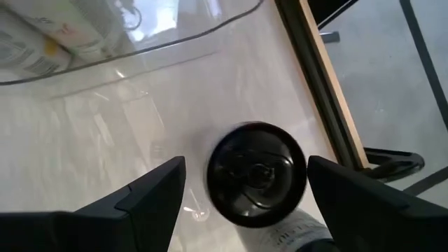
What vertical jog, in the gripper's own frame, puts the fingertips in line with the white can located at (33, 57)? 44 mm up
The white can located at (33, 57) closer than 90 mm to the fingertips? no
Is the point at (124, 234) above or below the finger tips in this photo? below
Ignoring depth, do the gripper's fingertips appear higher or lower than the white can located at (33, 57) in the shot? lower
